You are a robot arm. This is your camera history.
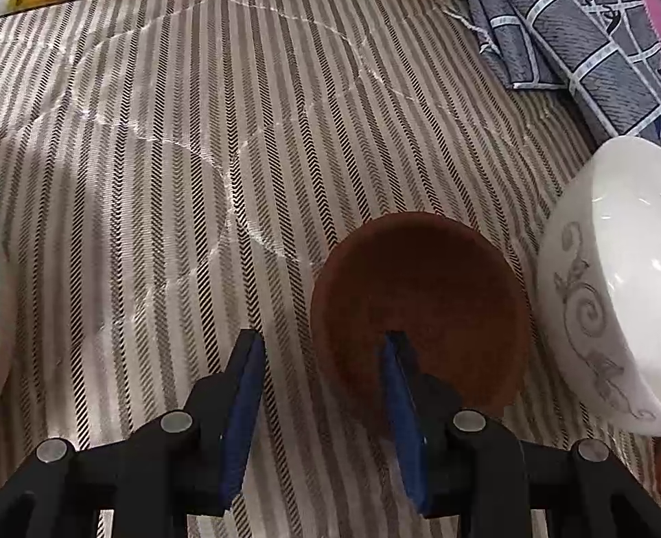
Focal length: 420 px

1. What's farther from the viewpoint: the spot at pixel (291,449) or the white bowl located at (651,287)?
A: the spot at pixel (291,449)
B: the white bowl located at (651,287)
B
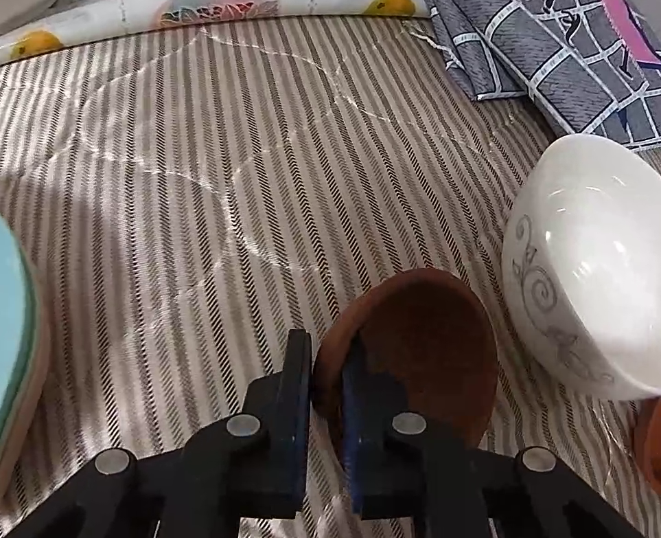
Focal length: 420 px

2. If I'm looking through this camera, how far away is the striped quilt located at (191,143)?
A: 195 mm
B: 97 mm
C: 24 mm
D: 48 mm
A
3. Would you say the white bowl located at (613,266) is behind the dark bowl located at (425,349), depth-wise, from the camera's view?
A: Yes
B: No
A
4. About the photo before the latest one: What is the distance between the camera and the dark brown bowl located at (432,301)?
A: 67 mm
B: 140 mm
B
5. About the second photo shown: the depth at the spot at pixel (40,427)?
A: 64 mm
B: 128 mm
B
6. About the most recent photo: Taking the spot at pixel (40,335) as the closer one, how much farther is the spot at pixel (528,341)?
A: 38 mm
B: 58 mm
A
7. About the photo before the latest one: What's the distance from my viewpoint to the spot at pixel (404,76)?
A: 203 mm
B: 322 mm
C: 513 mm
A
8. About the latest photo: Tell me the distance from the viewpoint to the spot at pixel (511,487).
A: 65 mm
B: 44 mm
A
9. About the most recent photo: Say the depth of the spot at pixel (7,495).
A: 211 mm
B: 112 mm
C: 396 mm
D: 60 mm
B
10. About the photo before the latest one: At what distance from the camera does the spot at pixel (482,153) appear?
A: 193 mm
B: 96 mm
A
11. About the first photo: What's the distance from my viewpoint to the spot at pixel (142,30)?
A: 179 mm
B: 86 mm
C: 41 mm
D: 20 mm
A
